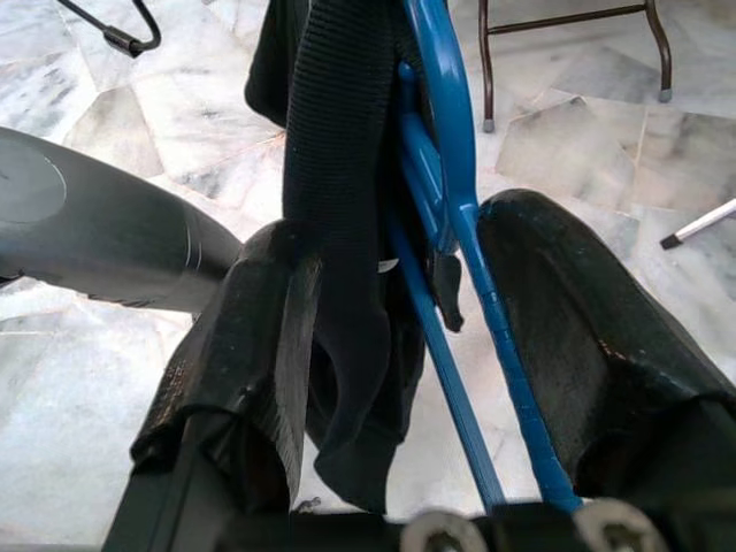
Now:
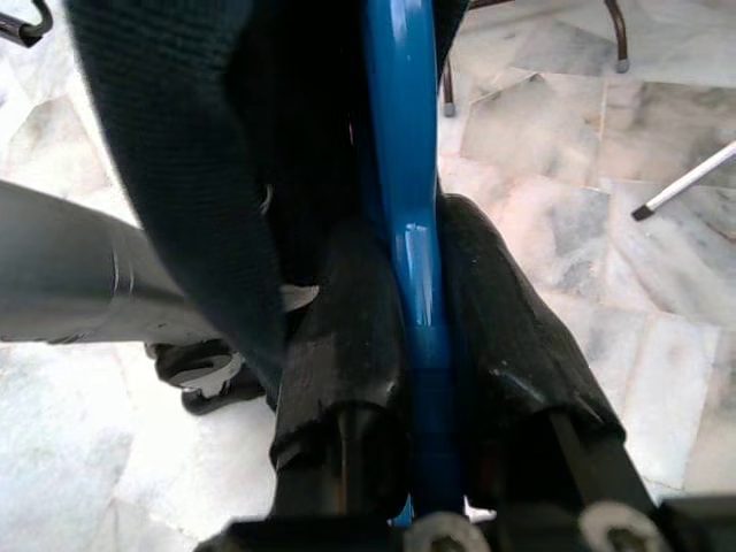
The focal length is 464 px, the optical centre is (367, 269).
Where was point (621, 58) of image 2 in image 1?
[664, 87]
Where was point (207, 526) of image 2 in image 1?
hidden
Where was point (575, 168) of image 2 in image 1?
[608, 192]
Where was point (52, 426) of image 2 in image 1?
[93, 387]
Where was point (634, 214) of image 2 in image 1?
[662, 242]
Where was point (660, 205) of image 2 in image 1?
[690, 235]
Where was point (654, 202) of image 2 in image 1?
[684, 232]
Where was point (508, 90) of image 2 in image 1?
[548, 111]
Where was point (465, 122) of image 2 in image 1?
[502, 139]
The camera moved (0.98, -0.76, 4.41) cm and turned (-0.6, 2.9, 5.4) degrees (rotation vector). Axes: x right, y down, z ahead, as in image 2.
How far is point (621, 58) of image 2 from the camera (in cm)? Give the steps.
Same point in image 1: (664, 87)
Lens distortion: small
With the camera's turn undone = (664, 87) rotated by (0.6, -2.9, -5.4) degrees = (615, 61)
Shift in x = 615 − 621 = -6 px, too small to triangulate
Depth by eye ≈ 112.3 cm
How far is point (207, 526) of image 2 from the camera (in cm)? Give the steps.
Same point in image 1: hidden, so can't triangulate
Depth by eye ≈ 72.4 cm
